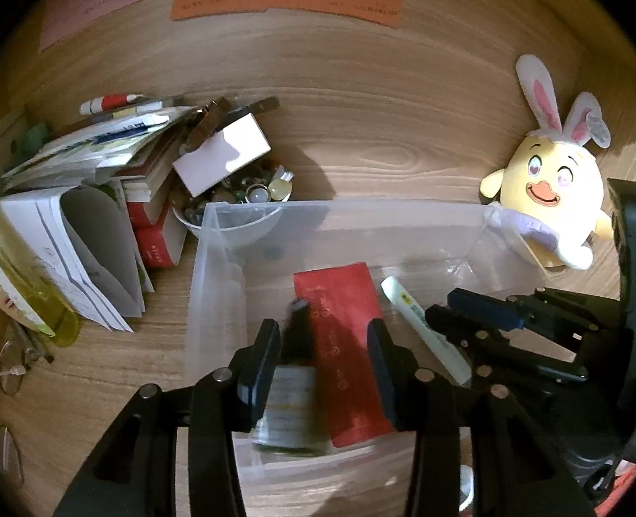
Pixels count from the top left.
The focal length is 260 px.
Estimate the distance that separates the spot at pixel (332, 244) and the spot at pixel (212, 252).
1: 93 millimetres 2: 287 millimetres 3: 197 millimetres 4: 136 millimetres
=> 1
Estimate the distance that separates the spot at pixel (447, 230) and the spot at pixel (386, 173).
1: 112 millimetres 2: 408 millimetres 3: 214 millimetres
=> 1
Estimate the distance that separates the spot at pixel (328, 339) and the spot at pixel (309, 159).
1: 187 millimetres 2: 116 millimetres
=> 1
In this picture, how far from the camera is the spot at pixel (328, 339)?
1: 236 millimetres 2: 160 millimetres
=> 2
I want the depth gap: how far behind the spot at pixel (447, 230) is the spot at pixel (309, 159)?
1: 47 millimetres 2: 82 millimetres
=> 1
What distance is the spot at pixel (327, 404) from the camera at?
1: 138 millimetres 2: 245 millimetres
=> 1
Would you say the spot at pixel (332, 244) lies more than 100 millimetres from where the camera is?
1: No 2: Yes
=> 2
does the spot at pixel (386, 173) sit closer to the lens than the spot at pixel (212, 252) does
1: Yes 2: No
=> 2
